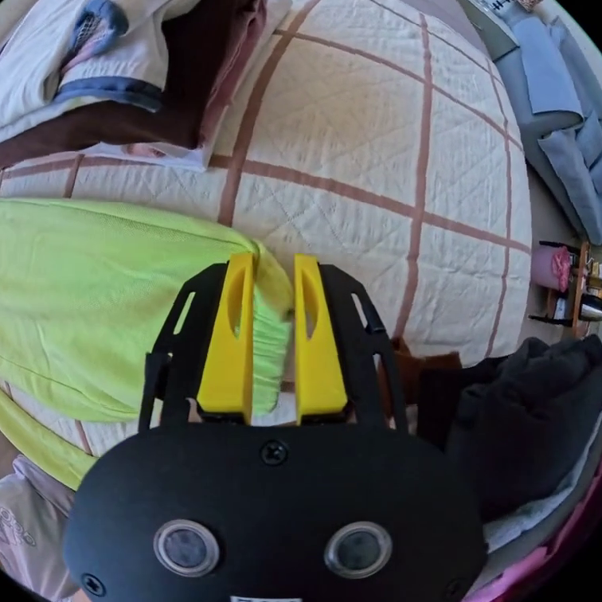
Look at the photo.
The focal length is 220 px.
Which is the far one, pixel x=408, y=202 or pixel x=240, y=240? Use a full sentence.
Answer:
Of pixel x=408, y=202 and pixel x=240, y=240, the one farther from the camera is pixel x=408, y=202.
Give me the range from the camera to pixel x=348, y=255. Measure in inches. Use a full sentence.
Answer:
The camera sees pixel x=348, y=255 at a depth of 8.0 inches.
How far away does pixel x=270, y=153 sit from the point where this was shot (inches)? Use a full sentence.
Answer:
Seen from the camera, pixel x=270, y=153 lies at a depth of 6.8 inches.
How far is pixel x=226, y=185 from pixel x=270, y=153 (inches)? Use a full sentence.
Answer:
As the crow flies, pixel x=226, y=185 to pixel x=270, y=153 is 2.0 inches.
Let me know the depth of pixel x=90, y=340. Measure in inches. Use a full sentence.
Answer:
Pixel x=90, y=340 has a depth from the camera of 6.5 inches.
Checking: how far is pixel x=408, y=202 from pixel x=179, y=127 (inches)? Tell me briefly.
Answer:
Straight-line distance, pixel x=408, y=202 to pixel x=179, y=127: 8.4 inches.
